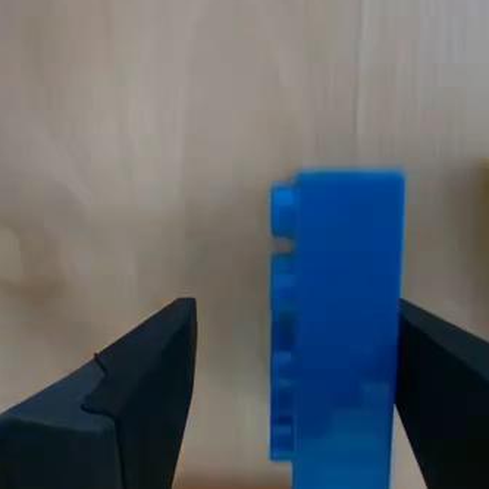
How far apart are the jaw tips and the blue bar block at (338, 338)?
(A) 1.1 cm
(B) 2.1 cm
(C) 0.5 cm
(D) 4.3 cm
Answer: (B)
